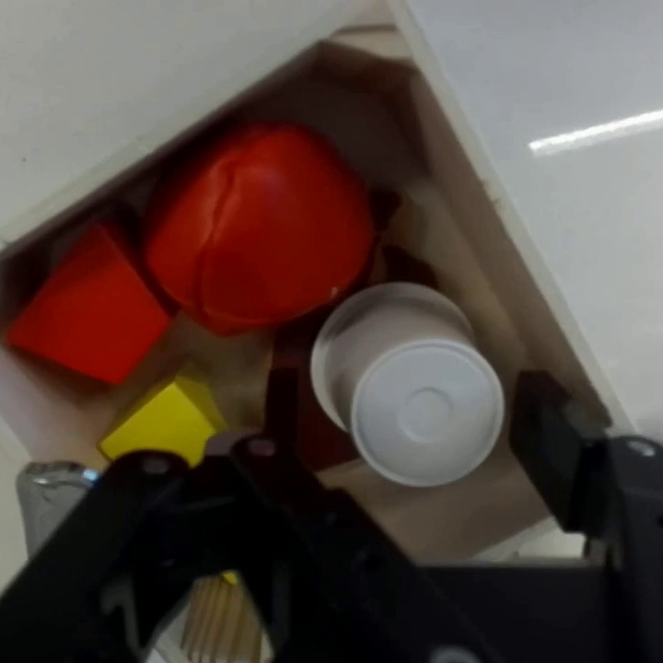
Compare the depth of the yellow block at (x=172, y=418) and the pod; which is closer to the camera?
pod
For this image, determine the depth of the box. Measure in cm. Leave out the unit.
15.0
Quick check: width of the red block at (x=94, y=308)? Measure in cm. Leave out the unit.
3.1
